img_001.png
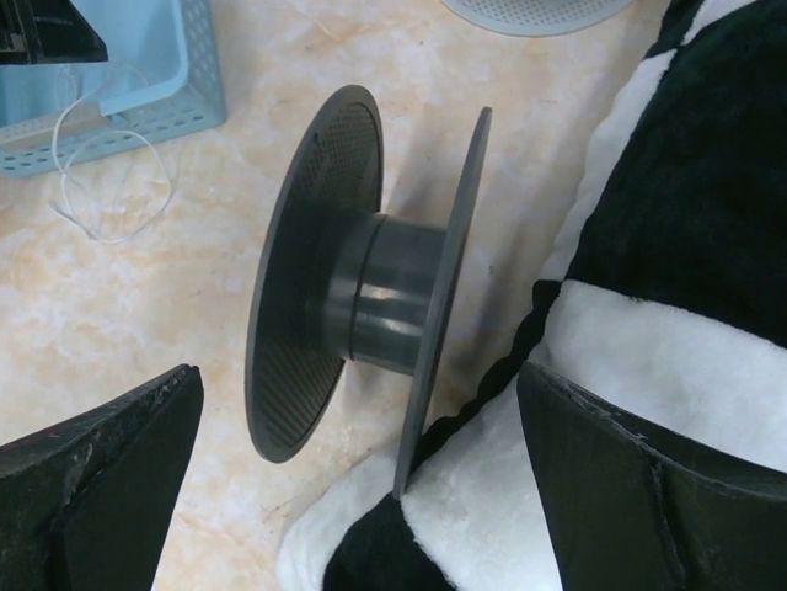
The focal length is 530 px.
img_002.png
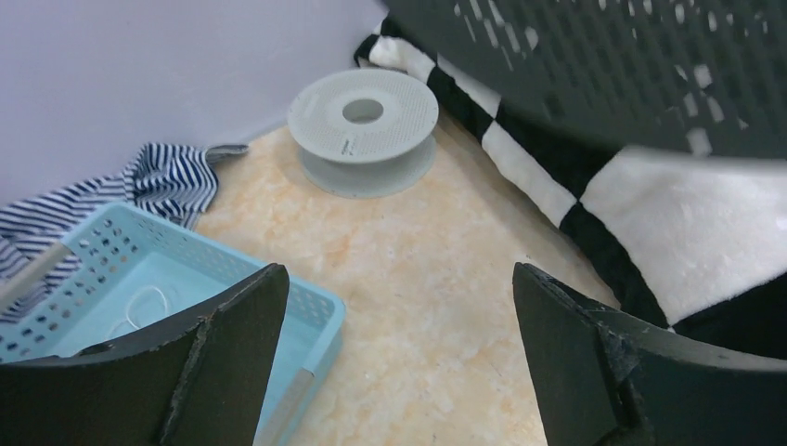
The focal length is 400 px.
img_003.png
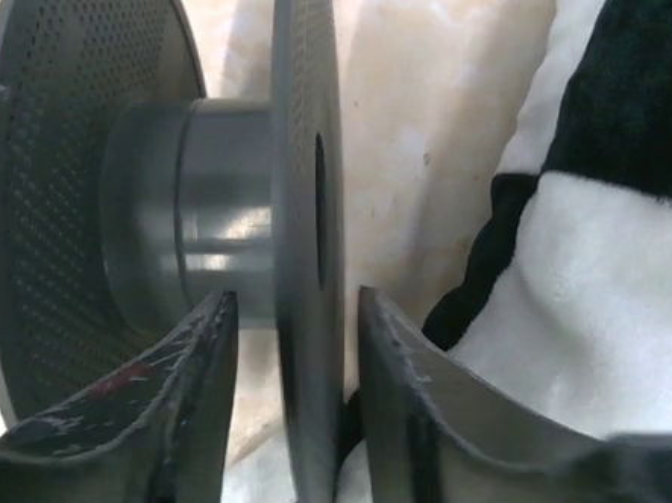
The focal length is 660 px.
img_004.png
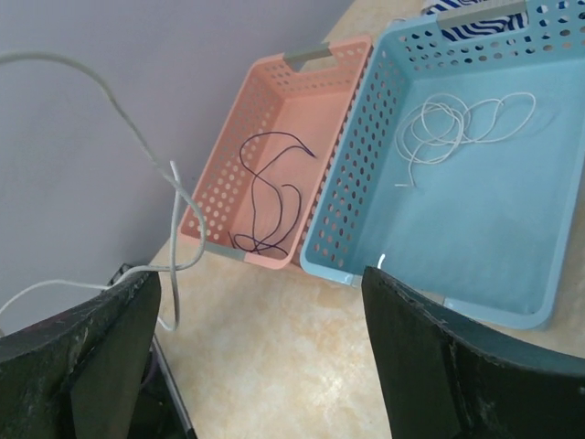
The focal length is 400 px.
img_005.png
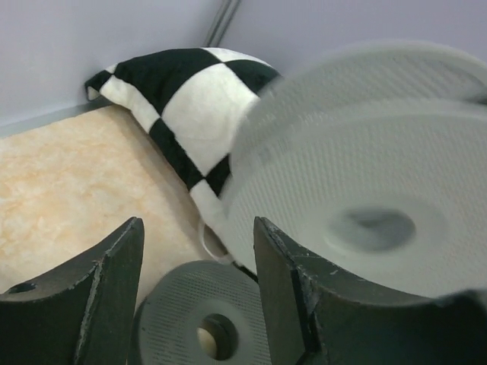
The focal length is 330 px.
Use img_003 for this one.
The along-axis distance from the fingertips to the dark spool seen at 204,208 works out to 4.2 cm.
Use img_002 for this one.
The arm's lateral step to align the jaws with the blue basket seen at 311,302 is 8.1 cm left.
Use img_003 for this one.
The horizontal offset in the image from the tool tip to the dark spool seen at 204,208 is 2.8 cm left.
